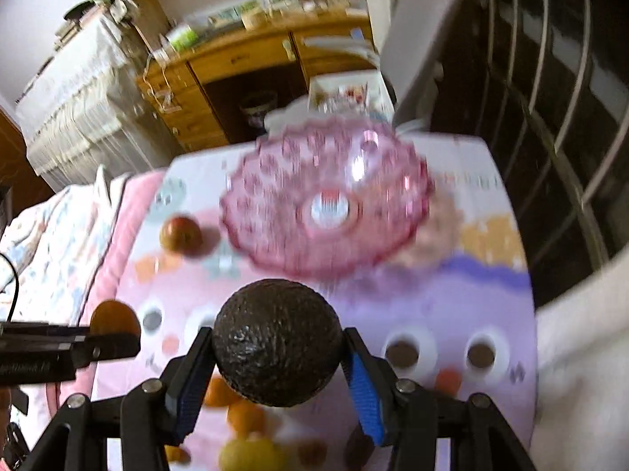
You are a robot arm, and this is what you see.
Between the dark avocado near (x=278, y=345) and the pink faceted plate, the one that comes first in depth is the dark avocado.
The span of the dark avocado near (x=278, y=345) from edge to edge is 5.2 cm.
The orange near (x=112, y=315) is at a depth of 17.2 cm.
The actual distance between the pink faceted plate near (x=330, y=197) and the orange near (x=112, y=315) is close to 33.0 cm.
